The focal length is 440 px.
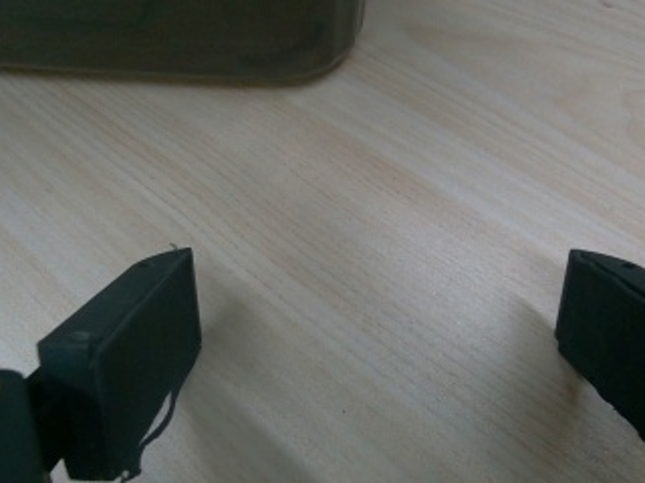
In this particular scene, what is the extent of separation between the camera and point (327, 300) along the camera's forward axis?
10.7cm

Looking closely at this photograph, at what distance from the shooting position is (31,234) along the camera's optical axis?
0.119 m

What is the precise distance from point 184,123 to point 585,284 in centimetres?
11.6

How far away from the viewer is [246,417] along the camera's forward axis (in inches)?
3.74

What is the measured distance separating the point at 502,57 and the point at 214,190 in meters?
0.106

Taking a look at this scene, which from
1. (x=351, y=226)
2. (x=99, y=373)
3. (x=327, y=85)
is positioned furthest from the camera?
(x=327, y=85)

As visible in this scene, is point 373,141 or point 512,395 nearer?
point 512,395

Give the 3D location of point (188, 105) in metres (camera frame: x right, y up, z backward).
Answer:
(-0.042, 0.043, -0.139)

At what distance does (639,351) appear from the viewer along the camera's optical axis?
6.8cm

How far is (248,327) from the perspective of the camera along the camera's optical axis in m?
0.105

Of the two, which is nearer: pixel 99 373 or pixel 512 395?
pixel 99 373

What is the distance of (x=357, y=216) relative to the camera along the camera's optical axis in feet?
0.387

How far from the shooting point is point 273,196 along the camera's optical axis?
0.400 ft

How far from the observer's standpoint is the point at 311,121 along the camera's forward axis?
13.4 centimetres

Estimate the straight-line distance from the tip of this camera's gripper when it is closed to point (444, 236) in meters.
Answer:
0.022

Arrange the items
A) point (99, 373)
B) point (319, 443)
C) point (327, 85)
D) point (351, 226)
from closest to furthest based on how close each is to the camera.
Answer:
point (99, 373), point (319, 443), point (351, 226), point (327, 85)

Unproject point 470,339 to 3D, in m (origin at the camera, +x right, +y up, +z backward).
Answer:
(0.035, -0.023, -0.101)

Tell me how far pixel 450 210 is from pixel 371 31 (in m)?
0.077

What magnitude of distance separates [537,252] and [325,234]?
55mm

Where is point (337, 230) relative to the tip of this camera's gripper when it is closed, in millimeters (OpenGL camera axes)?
(-9, 11, -4)

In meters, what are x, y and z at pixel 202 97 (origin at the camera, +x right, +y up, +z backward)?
(-0.038, 0.046, -0.140)

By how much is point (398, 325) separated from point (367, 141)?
0.056 m

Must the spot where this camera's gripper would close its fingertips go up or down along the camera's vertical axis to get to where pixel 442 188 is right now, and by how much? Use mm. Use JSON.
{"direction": "up", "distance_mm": 24}

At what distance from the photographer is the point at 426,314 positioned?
0.104 m

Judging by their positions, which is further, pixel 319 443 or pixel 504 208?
pixel 504 208

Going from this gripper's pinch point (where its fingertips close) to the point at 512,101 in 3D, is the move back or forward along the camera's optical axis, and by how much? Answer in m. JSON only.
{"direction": "forward", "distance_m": 0.025}
